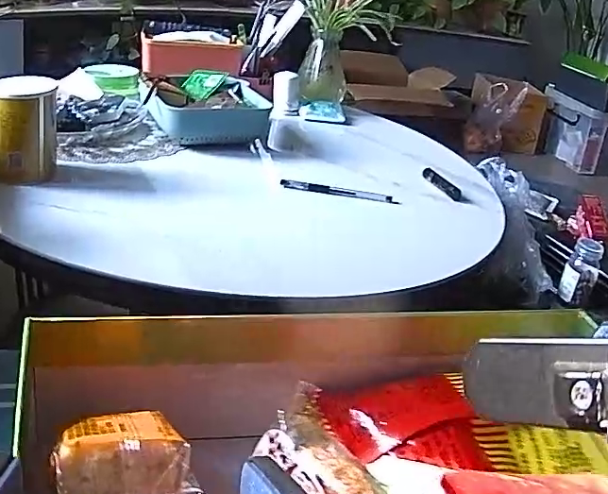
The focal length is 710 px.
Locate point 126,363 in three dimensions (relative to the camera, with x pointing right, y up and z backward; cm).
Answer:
(-6.7, -4.5, -26.3)

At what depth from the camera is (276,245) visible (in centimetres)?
68.5

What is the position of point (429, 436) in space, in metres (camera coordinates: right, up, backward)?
(0.049, -0.070, -0.260)

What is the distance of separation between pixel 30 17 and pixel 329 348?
6.213 ft

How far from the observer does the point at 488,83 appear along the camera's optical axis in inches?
97.01

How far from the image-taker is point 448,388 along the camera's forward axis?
287 millimetres

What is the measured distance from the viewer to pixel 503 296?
818mm

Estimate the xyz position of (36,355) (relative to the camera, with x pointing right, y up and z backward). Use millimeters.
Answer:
(-99, -40, -248)

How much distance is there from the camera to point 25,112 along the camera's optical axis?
0.707 meters

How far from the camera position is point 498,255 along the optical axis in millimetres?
815

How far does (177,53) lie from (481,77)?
5.561 ft

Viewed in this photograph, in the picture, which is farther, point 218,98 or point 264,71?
point 264,71

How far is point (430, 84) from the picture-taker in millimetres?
2275

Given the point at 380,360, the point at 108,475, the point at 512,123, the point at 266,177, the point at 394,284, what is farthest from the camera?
the point at 512,123

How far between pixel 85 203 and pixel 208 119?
23.8cm

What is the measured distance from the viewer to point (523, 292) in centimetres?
81.3

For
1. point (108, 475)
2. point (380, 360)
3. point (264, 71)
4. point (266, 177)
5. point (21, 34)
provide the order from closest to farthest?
point (108, 475) → point (380, 360) → point (266, 177) → point (264, 71) → point (21, 34)

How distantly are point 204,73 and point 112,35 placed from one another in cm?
112.4

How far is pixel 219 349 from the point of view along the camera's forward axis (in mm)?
274

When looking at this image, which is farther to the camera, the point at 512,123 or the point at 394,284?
the point at 512,123

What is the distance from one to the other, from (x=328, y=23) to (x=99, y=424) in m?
0.982

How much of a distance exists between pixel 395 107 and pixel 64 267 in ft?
5.394

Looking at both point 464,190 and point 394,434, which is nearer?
point 394,434
